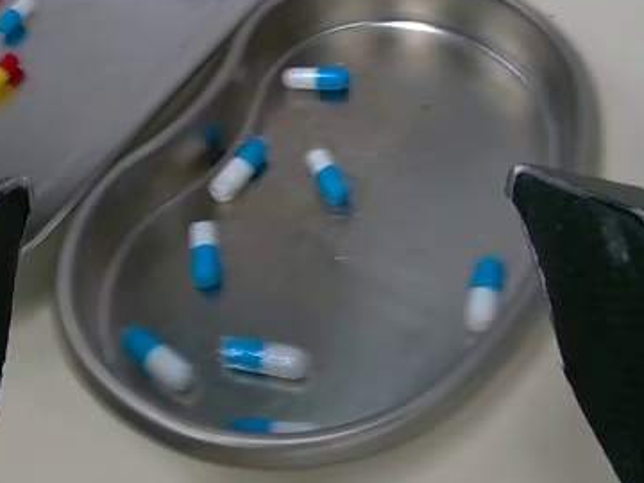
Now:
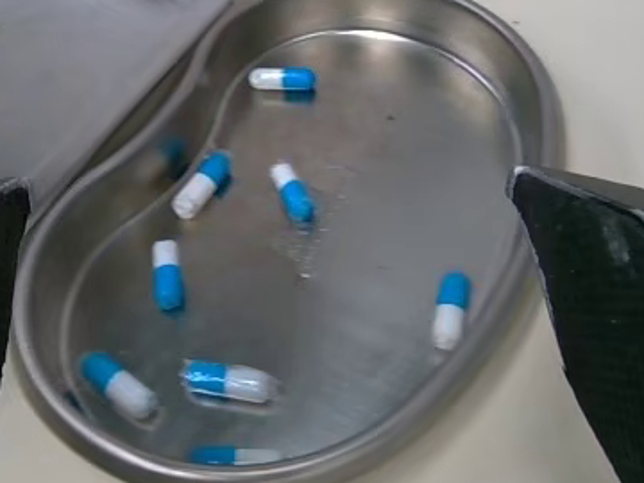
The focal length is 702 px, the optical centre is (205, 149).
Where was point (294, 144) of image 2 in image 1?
[330, 131]
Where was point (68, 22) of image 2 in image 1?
[107, 11]
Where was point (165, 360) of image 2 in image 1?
[203, 336]
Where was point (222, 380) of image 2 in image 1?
[258, 356]
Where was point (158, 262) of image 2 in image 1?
[196, 241]
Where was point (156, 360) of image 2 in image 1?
[194, 336]
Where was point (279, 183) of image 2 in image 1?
[315, 168]
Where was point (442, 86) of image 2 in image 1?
[477, 77]
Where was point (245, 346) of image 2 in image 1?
[281, 324]
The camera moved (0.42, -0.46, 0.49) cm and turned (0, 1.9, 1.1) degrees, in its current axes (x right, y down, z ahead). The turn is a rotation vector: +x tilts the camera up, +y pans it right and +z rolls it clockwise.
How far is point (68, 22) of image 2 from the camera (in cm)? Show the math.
Match in image 1: (107, 11)
Lens distortion: small
With the camera's turn undone = (107, 11) rotated by (0, -1.9, -1.1) degrees = (80, 12)
Parallax in x = 80 − 68 = 12 px
Pixels from centre = 80 − 205 = -125 px
Depth = (focal length × move right − pixels from centre × move ahead) / parallax = (702 × 0.42 − (-125) × 0.49) / 12 = (294.84 − (-61.25)) / 12 = 356.09 / 12 = 29.7 cm
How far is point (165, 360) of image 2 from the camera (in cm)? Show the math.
Match in image 1: (203, 336)
Lens distortion: small
With the camera's turn undone = (203, 336) rotated by (0, -1.9, -1.1) degrees = (183, 336)
Parallax in y = 336 − 360 = -24 px
Pixels from centre = 336 − 149 = 187 px
Depth = (focal length × move down − pixels from centre × move ahead) / parallax = (702 × (-0.46) − 187 × 0.49) / (-24) = (-322.92 − 91.63) / (-24) = -414.55 / (-24) = 17.3 cm
